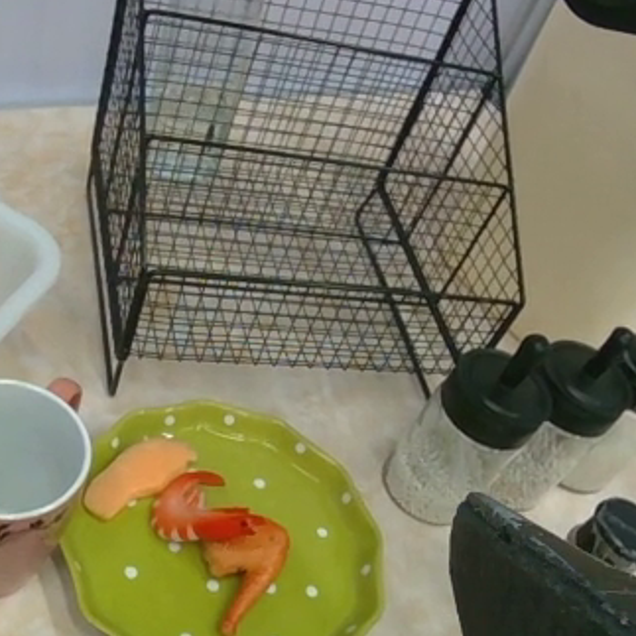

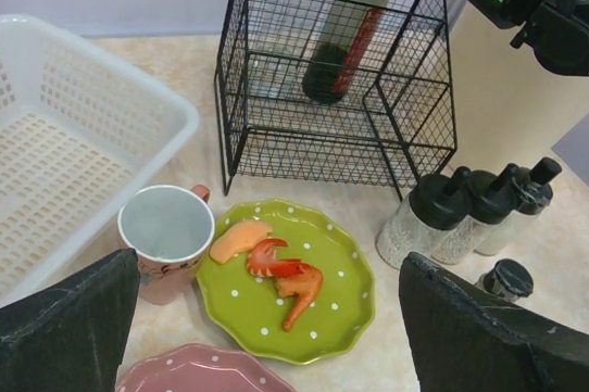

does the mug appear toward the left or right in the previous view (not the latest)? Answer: Left.
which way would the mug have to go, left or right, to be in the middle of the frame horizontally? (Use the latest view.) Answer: Right.
